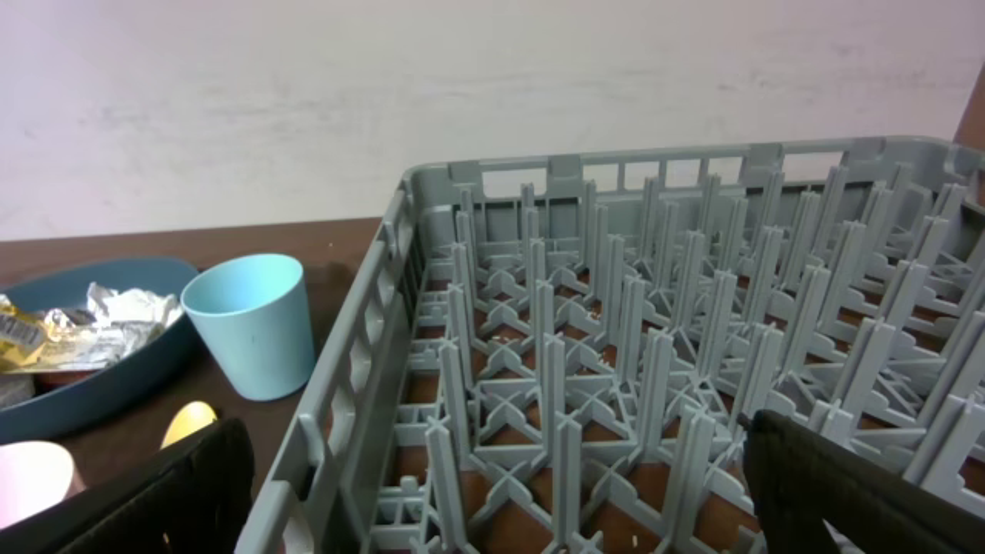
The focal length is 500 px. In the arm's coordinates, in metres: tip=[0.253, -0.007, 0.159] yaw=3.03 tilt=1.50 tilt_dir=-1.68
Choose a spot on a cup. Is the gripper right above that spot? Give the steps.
Cup: at (237, 285)
Going straight down, the gripper lands: below the image
Error right in the image ≈ -0.187 m
Error up in the image ≈ 0.241 m
Image right, in the arm's axes = (cos(yaw), sin(yaw)) = (cos(3.03), sin(3.03)) = (-0.994, 0.111)
Image up, in the arm's axes = (-sin(yaw), cos(yaw)) = (-0.111, -0.994)
Move = error right × image right + error up × image up = -0.187 × (-0.994, 0.111) + 0.241 × (-0.111, -0.994) = (0.159, -0.260) m
New position = tip + move = (0.253, -0.007) + (0.159, -0.260) = (0.412, -0.267) m
Distance to move = √(0.159² + (-0.260)²) = 0.305 m
Lined up (within 0.02 m)? 0.305 ≥ 0.02, so no
